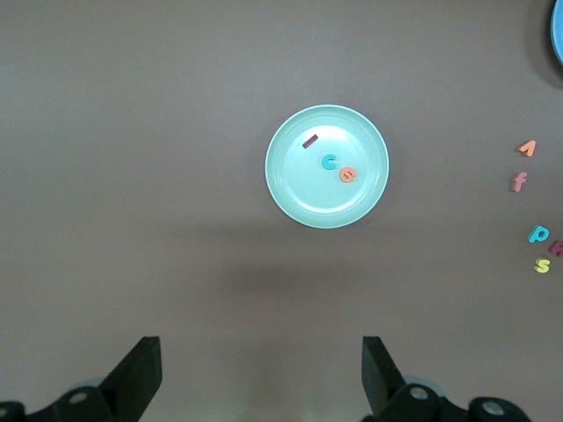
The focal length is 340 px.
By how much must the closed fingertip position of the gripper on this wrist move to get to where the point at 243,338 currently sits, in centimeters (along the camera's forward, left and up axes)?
(46.4, 6.5, -16.5)

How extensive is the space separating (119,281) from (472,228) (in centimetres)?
63.1

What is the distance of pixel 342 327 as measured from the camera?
0.62 meters

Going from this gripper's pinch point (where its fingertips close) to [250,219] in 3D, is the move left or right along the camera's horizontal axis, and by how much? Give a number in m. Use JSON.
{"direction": "left", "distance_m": 0.048}

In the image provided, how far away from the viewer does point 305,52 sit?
21.02 inches

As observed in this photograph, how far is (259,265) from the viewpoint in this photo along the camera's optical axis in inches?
23.68

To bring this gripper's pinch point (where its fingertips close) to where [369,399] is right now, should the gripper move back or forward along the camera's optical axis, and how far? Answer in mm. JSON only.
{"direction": "back", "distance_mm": 29}

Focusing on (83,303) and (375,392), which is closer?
(375,392)

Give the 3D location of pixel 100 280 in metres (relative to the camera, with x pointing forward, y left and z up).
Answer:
(0.614, 0.333, -0.120)

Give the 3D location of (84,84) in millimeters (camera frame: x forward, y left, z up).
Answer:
(550, 324, 212)

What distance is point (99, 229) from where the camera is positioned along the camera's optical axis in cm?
59.6

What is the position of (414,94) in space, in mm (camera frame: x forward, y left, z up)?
(542, -209, 193)

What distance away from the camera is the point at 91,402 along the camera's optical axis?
10.1 cm

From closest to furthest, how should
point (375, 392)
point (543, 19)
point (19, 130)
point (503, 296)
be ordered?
point (375, 392) < point (543, 19) < point (19, 130) < point (503, 296)

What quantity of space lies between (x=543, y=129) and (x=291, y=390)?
0.63 metres

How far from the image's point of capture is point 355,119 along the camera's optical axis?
532 mm

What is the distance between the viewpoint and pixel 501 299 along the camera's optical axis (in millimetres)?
604

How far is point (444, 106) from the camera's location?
545mm

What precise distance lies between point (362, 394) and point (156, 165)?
0.56m

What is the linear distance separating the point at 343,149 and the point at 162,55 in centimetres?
32.6

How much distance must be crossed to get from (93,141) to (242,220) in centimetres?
28.1

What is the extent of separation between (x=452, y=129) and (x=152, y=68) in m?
0.49

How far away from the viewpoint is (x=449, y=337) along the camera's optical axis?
619 mm

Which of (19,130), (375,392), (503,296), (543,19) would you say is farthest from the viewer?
(503,296)

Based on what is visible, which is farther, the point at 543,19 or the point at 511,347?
the point at 511,347

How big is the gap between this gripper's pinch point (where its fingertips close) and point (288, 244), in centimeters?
43.0

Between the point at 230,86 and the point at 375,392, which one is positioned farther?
the point at 230,86
